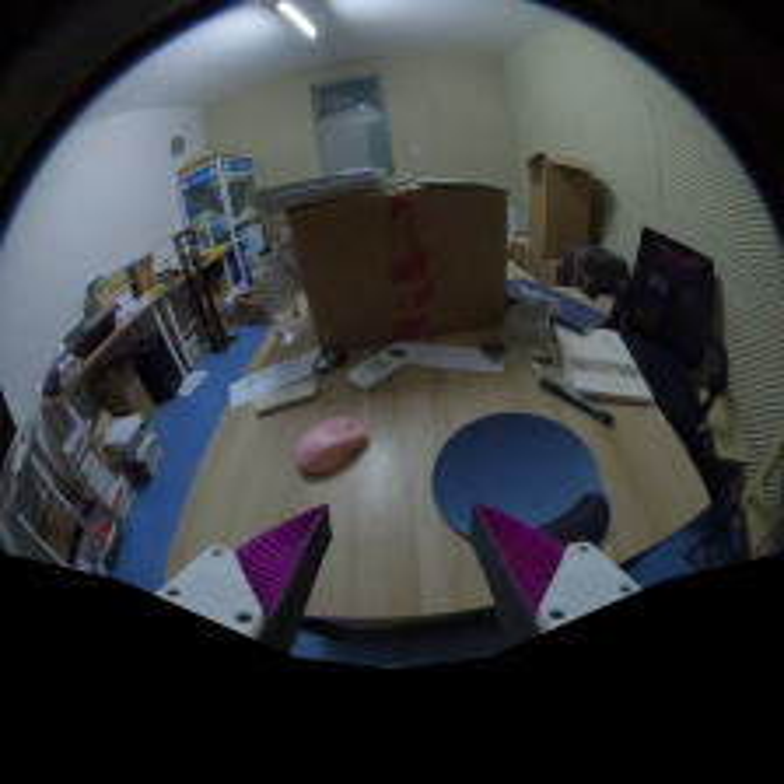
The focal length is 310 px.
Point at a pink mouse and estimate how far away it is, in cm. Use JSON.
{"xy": [334, 446], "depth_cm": 39.8}
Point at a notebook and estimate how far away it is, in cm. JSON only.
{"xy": [603, 362], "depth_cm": 49.2}
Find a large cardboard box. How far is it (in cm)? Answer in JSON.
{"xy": [397, 260], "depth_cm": 53.0}
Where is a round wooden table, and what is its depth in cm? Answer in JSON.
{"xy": [386, 491], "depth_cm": 36.7}
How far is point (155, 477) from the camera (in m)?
1.279
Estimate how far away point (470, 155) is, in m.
2.756
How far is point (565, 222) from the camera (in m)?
1.679
